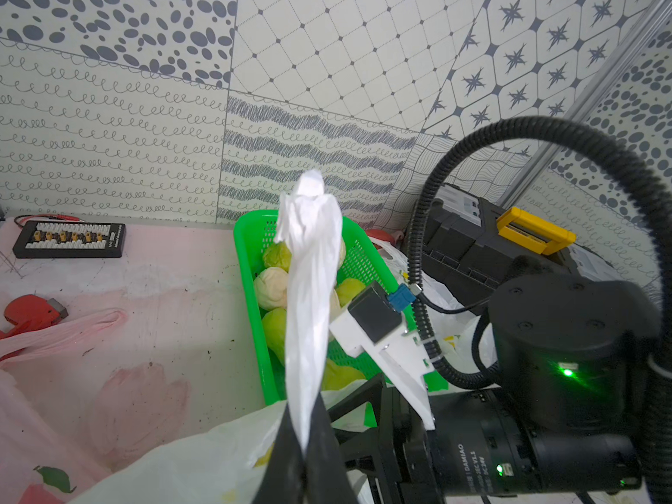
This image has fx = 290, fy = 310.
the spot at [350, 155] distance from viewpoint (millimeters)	636
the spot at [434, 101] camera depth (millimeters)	621
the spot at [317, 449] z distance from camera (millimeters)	71
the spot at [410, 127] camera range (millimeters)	641
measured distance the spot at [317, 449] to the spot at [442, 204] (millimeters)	608
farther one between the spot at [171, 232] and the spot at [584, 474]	spot at [171, 232]
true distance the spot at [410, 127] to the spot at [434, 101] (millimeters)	63
